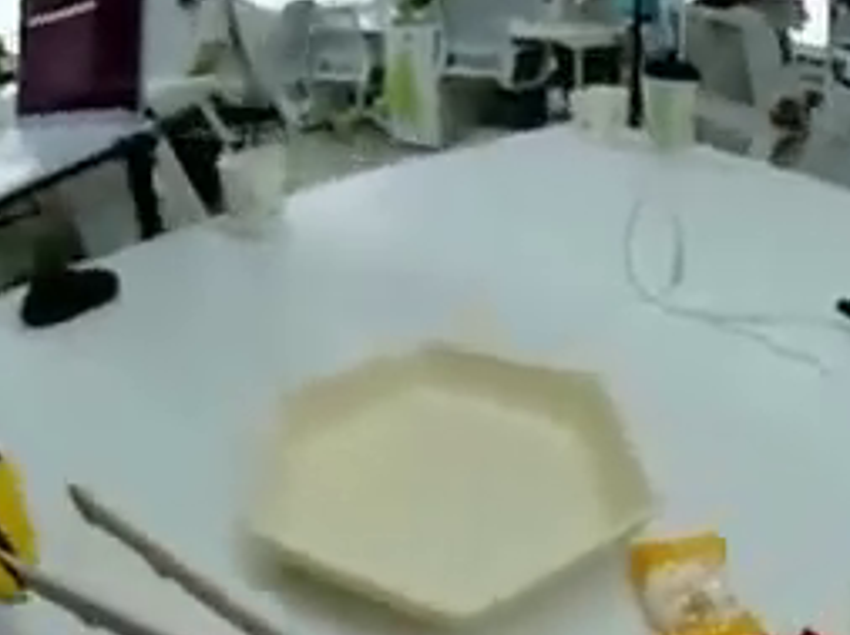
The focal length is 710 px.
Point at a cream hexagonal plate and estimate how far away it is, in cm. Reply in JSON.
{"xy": [438, 478], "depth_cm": 38.7}
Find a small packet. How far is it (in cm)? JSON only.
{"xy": [697, 619], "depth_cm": 27.1}
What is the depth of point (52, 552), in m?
0.363
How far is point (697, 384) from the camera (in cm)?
44.8
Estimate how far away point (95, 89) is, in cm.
84.0
